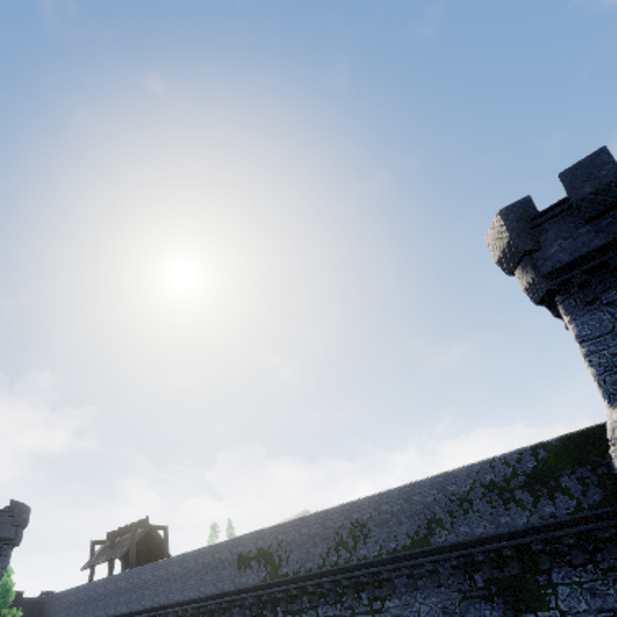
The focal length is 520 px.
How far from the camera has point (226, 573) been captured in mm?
26179

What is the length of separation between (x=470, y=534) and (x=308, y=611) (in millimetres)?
8784

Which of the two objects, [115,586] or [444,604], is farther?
[115,586]

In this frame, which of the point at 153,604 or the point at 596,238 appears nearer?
the point at 596,238

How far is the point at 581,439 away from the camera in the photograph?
18158mm

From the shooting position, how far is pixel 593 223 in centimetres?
1720

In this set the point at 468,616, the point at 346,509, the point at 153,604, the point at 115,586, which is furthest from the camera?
the point at 115,586

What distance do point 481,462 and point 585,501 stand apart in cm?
338

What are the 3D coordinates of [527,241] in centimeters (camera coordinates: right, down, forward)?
(667, -198, 1807)

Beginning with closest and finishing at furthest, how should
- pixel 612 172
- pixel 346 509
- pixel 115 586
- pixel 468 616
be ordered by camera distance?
pixel 612 172, pixel 468 616, pixel 346 509, pixel 115 586

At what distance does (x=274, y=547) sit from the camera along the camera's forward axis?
24734 mm

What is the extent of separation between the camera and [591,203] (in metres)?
17.0

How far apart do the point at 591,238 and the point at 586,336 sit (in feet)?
9.50

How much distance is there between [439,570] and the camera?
1995 centimetres

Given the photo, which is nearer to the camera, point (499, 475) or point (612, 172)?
point (612, 172)

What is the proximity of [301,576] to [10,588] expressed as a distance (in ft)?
65.0

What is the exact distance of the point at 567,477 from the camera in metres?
18.0

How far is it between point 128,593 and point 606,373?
30.0 metres

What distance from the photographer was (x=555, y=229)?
17878mm

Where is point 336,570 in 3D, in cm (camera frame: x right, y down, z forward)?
(106, 1135, 2212)

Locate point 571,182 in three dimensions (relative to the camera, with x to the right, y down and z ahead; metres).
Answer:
(7.63, -3.63, 17.51)

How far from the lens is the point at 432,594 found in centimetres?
1977

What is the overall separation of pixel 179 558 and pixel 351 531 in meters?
12.7
